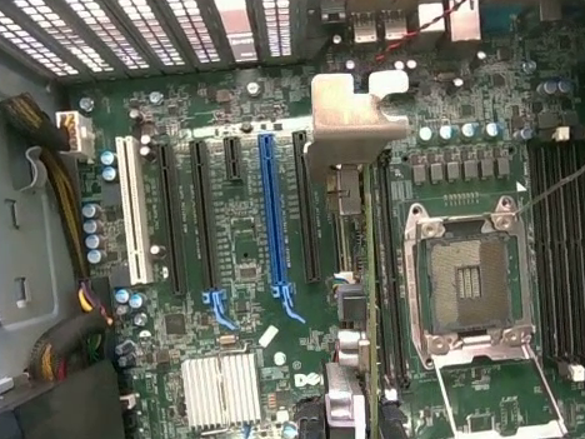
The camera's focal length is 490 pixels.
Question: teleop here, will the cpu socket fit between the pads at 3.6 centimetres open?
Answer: no

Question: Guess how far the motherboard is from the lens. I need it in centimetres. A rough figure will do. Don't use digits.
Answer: thirty centimetres

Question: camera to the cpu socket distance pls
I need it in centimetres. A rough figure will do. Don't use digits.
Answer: thirty centimetres

